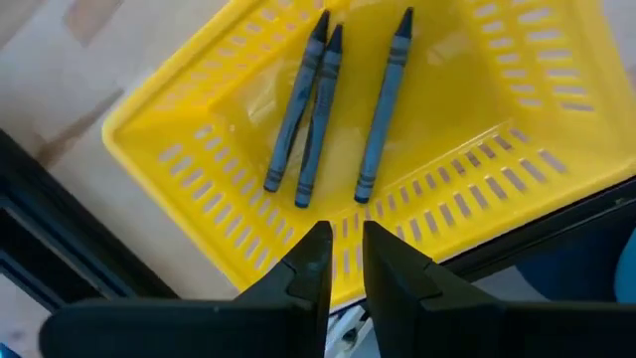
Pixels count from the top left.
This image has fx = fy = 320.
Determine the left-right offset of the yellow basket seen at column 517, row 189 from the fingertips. Right: 2.5 inches
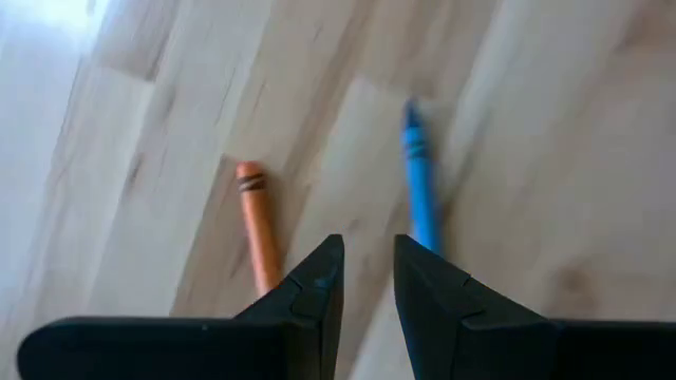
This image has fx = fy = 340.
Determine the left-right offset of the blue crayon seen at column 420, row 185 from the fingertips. Right: 0.8 inches
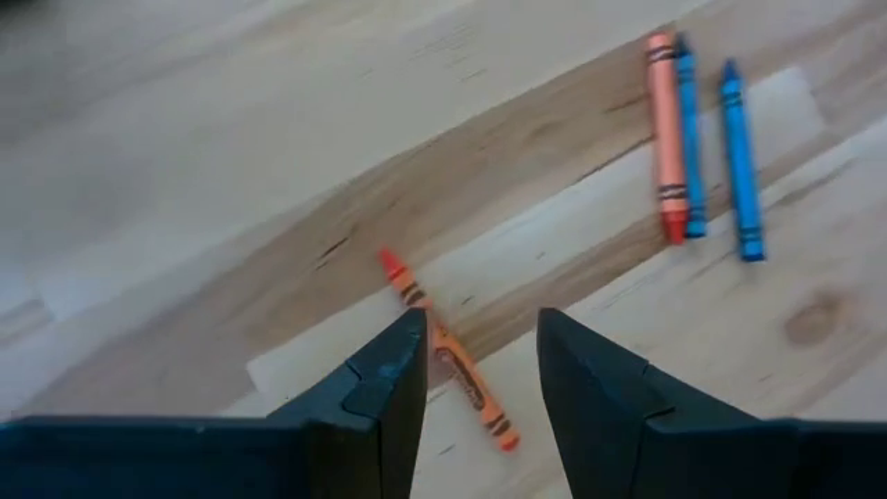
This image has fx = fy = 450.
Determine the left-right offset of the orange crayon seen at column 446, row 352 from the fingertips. Left: 0.4 inches
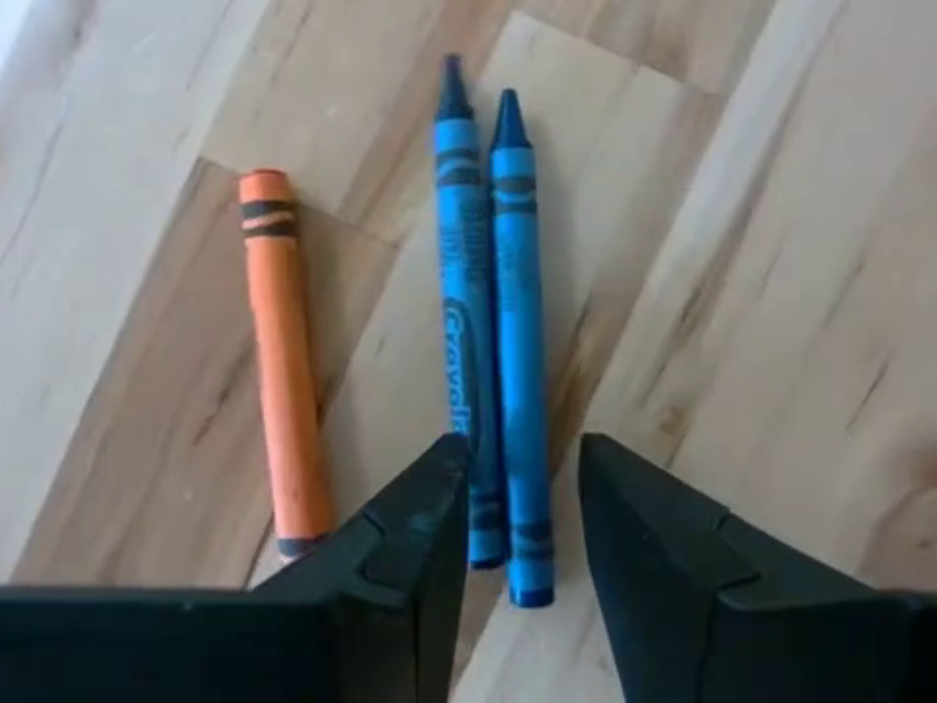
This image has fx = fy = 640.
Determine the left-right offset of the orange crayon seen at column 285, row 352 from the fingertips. Left: 1.7 inches
